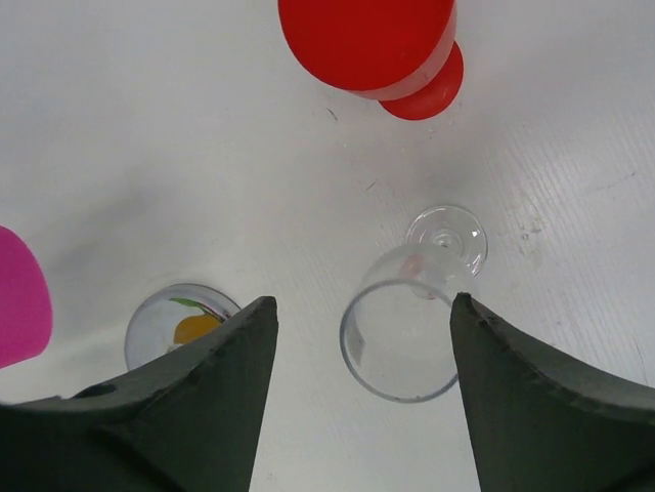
[request] the depth at the spot at pixel (x=6, y=349)? Round it. Tell me briefly.
[reply] About 25 cm.
[request] the depth at the spot at pixel (x=184, y=361)? Round it. Tell me briefly.
[reply] About 9 cm.
[request] the depth at the spot at pixel (x=132, y=157)? Round it. Tell me briefly.
[reply] About 45 cm.
